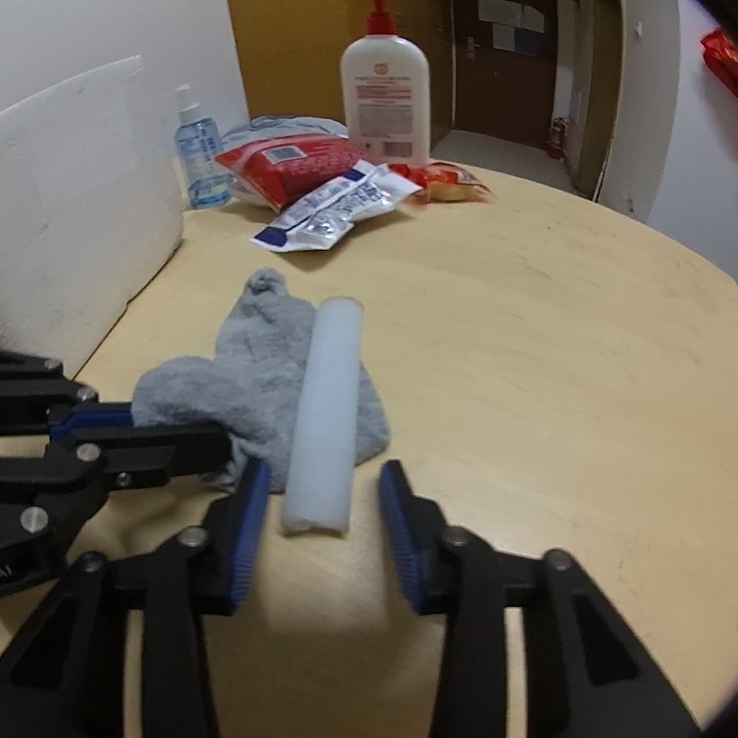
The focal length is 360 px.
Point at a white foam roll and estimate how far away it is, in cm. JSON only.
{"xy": [316, 499], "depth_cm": 11.1}
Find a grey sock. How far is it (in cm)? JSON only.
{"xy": [255, 402], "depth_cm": 12.5}
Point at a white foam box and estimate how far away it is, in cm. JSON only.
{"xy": [67, 210], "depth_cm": 14.5}
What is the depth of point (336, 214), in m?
0.222
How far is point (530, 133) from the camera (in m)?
2.544
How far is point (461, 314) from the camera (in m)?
0.179
